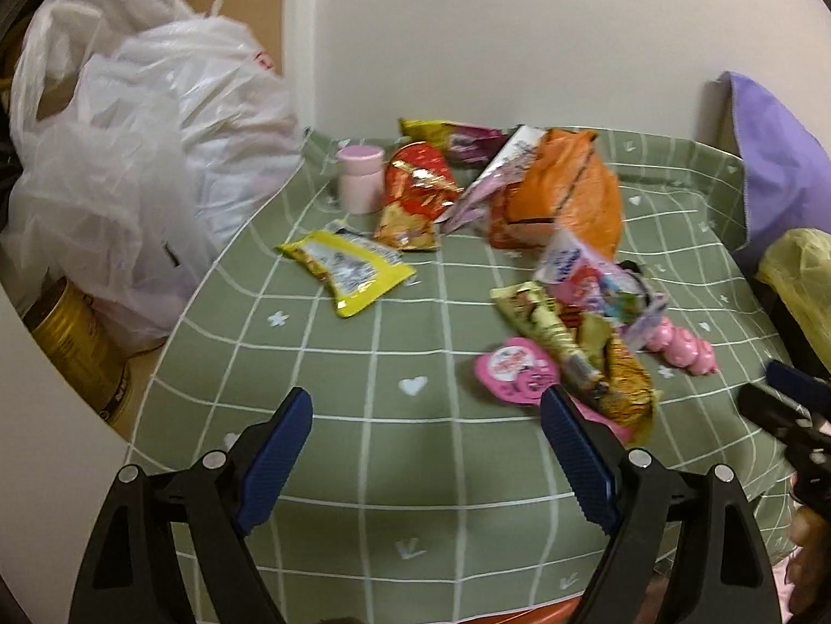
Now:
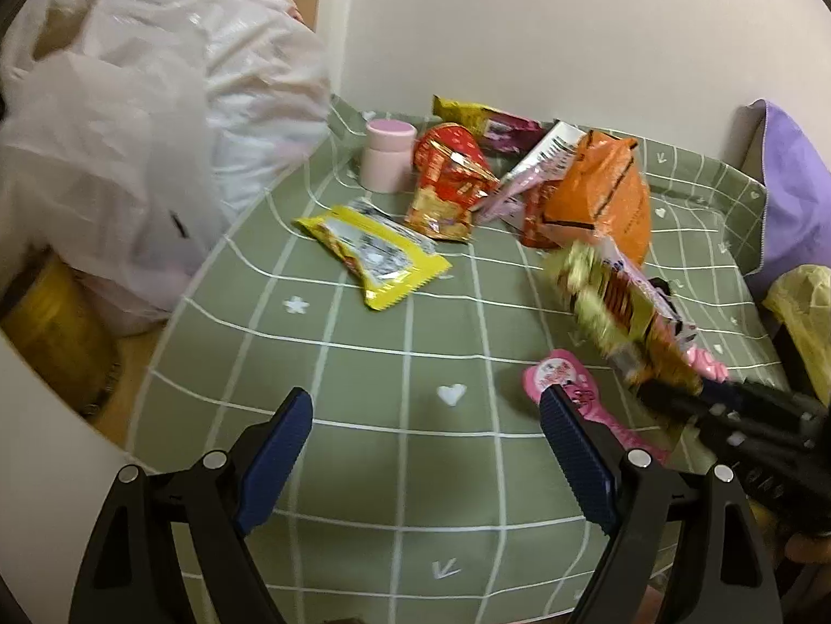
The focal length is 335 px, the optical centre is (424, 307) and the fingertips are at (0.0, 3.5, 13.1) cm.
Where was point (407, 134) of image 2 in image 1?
[374, 157]
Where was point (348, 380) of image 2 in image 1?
[321, 379]
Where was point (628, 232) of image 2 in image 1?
[595, 222]
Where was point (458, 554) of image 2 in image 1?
[422, 534]
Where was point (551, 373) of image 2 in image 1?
[506, 360]
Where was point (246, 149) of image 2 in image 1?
[226, 186]
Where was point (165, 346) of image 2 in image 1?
[163, 358]
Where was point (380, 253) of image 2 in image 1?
[349, 267]
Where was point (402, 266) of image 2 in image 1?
[367, 276]
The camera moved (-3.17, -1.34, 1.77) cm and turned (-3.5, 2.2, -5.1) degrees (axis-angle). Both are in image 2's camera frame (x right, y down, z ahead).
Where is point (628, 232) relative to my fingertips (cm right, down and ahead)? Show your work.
In image 1: (595, 222)
Lens distortion: too large to triangulate
Depth ~ 26.1 cm
Right of the camera ~ 18.8 cm
Down from the camera ~ -6.9 cm
Offset = (right, down, depth) - fingertips = (18.8, -6.9, 26.1) - (0.0, 3.5, 13.1) = (18.8, -10.4, 13.0) cm
Is that point where the fingertips would close? no
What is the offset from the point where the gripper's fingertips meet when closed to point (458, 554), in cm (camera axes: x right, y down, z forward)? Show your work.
In image 1: (422, 534)
Lens distortion: too large to triangulate
Depth ~ 12.1 cm
Right of the camera ~ 1.6 cm
Down from the camera ~ 11.2 cm
Offset = (right, down, depth) - fingertips = (1.6, 11.2, 12.1) - (0.0, 3.5, 13.1) = (1.6, 7.7, -1.0) cm
Is that point where the fingertips would close? no
